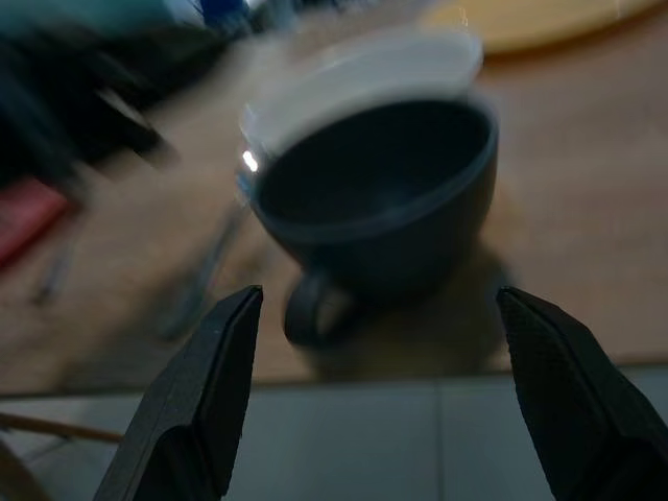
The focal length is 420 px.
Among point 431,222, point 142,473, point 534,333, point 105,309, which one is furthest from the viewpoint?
point 105,309

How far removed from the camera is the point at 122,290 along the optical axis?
0.850 feet

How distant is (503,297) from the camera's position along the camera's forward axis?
0.10 metres

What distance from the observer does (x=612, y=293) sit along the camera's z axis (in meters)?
0.16

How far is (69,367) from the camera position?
0.735ft

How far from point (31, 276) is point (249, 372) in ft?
0.92

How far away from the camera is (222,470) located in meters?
0.08

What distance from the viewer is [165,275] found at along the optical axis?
26.0cm

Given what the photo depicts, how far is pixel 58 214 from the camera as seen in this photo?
1.155ft

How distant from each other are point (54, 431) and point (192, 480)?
37.77 inches

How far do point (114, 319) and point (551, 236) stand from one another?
0.764 ft

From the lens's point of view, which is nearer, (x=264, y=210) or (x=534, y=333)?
(x=534, y=333)

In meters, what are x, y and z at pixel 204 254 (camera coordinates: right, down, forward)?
(-0.082, 0.005, 0.266)

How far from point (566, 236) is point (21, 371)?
0.28 metres

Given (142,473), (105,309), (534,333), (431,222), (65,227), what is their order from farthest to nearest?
(65,227)
(105,309)
(431,222)
(534,333)
(142,473)

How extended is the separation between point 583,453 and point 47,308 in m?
0.30

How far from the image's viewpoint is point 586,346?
0.08 m

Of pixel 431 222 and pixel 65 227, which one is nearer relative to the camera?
pixel 431 222

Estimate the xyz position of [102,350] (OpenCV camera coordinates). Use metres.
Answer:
(-0.125, 0.056, 0.227)

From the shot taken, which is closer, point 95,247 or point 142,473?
point 142,473

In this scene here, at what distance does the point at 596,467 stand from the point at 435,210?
3.18 inches

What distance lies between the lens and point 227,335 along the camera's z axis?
0.261 feet

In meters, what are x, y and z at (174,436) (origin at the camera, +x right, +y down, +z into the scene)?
(-0.025, 0.030, 0.066)
